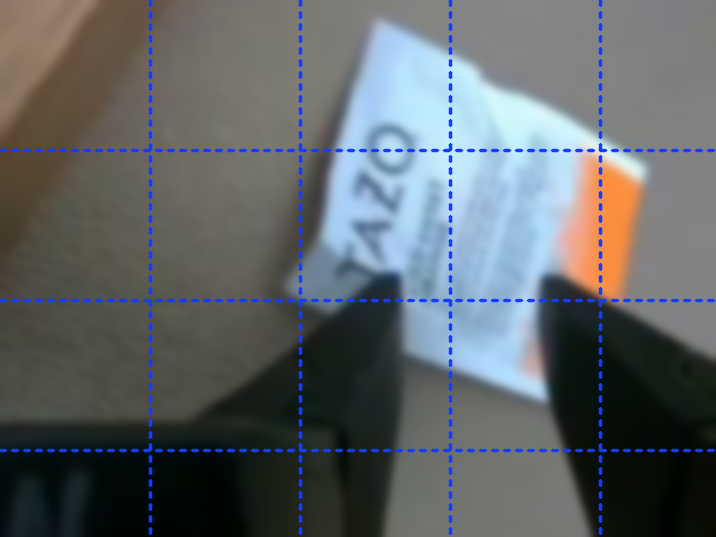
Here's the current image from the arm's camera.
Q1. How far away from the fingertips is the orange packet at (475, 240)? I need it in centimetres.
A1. 2.6 cm

